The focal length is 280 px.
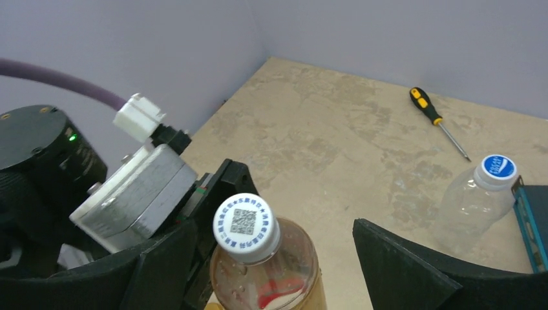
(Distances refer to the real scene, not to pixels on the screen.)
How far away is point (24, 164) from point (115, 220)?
0.282ft

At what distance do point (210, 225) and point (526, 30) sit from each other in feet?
1.80

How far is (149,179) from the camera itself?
122 mm

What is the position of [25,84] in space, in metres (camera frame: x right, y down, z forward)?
(-0.463, -0.136, 0.507)

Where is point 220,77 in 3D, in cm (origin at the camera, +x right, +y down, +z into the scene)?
(-16.9, -23.4, 81.5)

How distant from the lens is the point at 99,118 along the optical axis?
618mm

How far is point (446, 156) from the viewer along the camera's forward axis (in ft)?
1.71

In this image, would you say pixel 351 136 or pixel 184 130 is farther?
pixel 184 130

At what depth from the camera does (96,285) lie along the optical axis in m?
0.06

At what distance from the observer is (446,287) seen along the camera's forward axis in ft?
0.22

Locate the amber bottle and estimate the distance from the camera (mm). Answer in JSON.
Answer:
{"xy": [287, 274], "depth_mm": 150}

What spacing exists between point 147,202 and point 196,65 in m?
0.70

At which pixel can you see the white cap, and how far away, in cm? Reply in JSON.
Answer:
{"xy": [245, 226], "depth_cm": 13.1}

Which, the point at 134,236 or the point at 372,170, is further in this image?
the point at 372,170

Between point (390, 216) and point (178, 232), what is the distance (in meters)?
0.45

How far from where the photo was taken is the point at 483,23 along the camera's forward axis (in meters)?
0.46

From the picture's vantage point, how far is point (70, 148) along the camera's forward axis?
167 mm

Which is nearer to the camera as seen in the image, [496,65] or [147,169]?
[147,169]

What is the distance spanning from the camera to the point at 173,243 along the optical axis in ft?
0.36
